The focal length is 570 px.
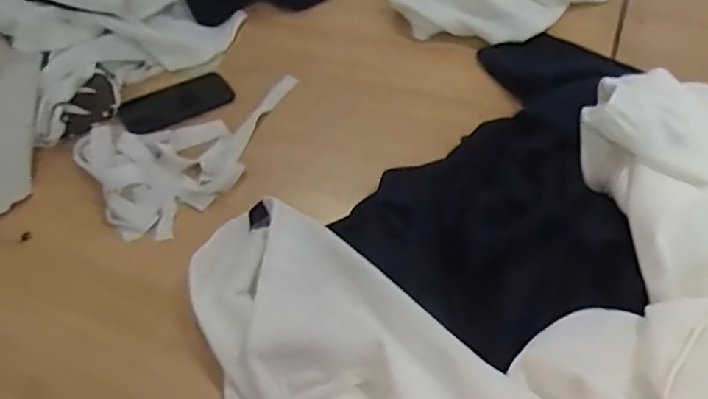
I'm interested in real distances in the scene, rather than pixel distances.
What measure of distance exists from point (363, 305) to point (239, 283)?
0.144 meters

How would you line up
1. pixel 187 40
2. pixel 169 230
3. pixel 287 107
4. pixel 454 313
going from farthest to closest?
1. pixel 187 40
2. pixel 287 107
3. pixel 169 230
4. pixel 454 313

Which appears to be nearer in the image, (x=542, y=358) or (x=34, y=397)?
(x=542, y=358)

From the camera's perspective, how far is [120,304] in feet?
2.008

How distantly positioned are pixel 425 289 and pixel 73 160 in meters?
0.499

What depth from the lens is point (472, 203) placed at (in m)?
0.575

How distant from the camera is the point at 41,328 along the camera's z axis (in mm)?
597

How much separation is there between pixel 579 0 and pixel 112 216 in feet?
2.561

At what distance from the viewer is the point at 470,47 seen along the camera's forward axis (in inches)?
35.50

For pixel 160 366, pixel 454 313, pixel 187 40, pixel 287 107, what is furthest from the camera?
pixel 187 40

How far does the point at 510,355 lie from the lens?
0.480 metres

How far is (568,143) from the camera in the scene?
559 mm

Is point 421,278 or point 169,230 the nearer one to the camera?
point 421,278

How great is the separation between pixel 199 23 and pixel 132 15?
107 millimetres

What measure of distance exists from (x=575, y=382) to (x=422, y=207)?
0.247m

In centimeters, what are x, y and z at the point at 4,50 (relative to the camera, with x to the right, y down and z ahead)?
(-48.3, -20.4, 83.7)

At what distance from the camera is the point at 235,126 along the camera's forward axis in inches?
32.36

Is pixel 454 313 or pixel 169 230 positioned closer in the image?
pixel 454 313

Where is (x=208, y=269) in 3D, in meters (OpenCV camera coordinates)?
(-0.154, 0.076, 0.614)

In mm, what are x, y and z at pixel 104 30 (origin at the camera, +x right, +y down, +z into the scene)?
(-358, -241, 866)

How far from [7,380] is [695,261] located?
65.7cm

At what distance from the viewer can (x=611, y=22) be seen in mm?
911

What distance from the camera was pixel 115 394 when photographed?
568 mm
